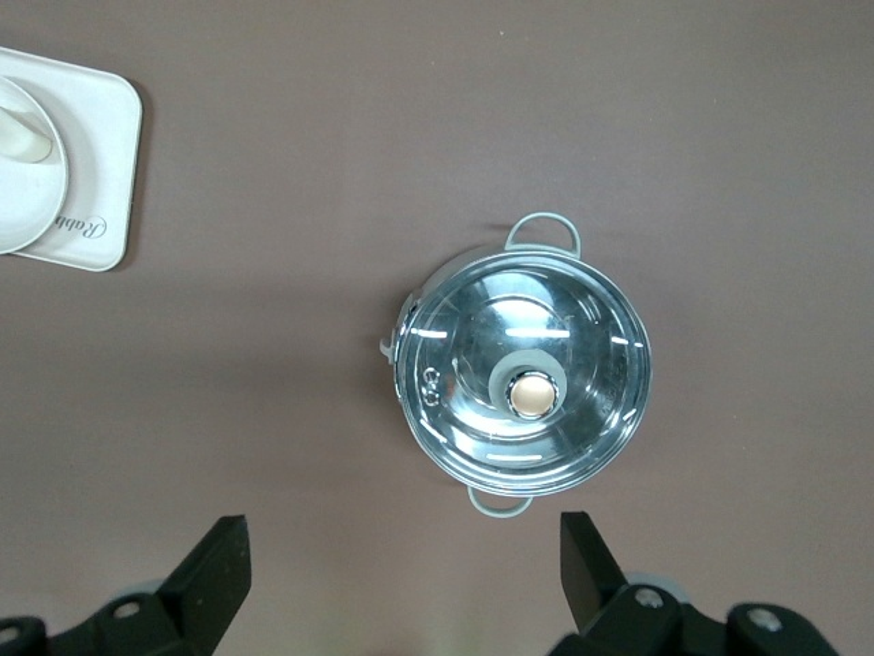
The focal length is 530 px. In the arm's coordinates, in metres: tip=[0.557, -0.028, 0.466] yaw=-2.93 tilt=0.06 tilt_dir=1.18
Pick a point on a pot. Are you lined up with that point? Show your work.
Pot: pixel (548, 409)
Spot straight below the gripper: (438, 327)
Gap right in the image ≈ 0.096 m
Gap up in the image ≈ -0.056 m
Image right, in the arm's axes = (cos(yaw), sin(yaw)) = (cos(-2.93), sin(-2.93)) = (-0.978, -0.210)
Image up, in the arm's axes = (-sin(yaw), cos(yaw)) = (0.210, -0.978)
Move = gap right × image right + gap up × image up = 0.096 × (-0.978, -0.210) + (-0.056) × (0.210, -0.978) = (-0.106, 0.035) m
Goal = tip + move = (0.557, -0.028) + (-0.106, 0.035) = (0.451, 0.007) m
Length of the move = √((-0.106)² + 0.035²) = 0.112 m
Lined up (within 0.02 m)? 0.112 ≥ 0.02, so no
